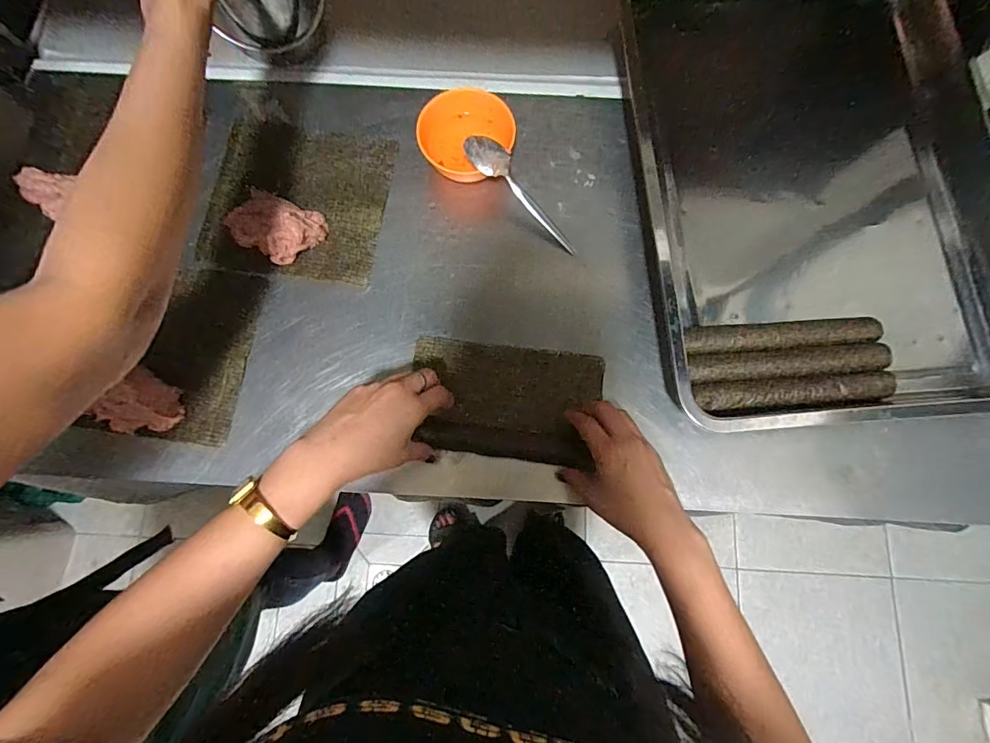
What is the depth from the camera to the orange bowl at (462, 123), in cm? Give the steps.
Edges: (415, 135), (516, 135)
Real size across the line of sight: about 11.5 cm
Apparent size = 516 - 415 = 101 px
Focal length: about 460 px
Distance from the camera = focal length * real size / apparent size = 460 * 11.5 / 101 = 52.4 cm
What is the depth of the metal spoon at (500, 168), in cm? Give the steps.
Edges: (462, 146), (571, 247)
Real size across the line of sight: about 16.5 cm
Apparent size = sqrt((571 - 462)^2 + (247 - 146)^2) = 149 px
Distance from the camera = focal length * real size / apparent size = 460 * 16.5 / 149 = 50.9 cm
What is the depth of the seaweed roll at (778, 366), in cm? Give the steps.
Edges: (689, 370), (892, 355)
Real size across the line of sight: about 21.4 cm
Apparent size = sqrt((892 - 689)^2 + (370 - 355)^2) = 204 px
Distance from the camera = focal length * real size / apparent size = 460 * 21.4 / 204 = 48.3 cm
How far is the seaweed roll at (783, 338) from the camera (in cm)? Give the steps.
Edges: (684, 341), (883, 330)
Real size across the line of sight: about 21.1 cm
Apparent size = sqrt((883 - 684)^2 + (341 - 330)^2) = 199 px
Distance from the camera = focal length * real size / apparent size = 460 * 21.1 / 199 = 48.8 cm
